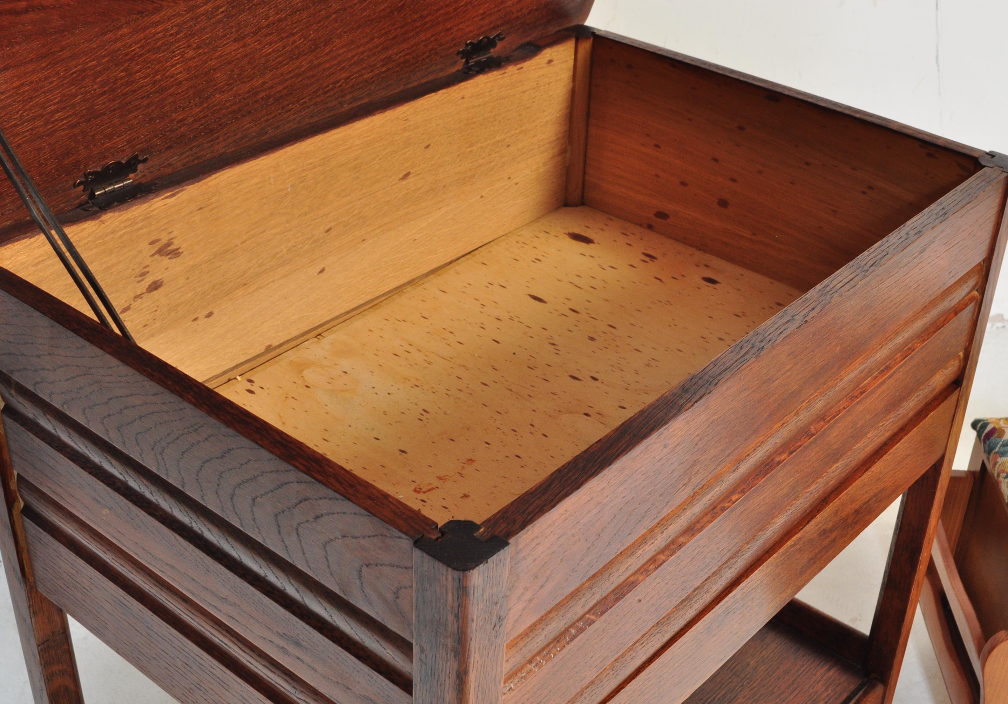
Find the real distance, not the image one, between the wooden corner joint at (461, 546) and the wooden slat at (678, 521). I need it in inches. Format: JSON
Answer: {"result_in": 8.1}
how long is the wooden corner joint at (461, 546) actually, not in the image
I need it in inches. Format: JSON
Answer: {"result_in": 1.9}
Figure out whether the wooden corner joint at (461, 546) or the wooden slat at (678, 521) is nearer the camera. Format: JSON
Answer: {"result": "wooden corner joint"}
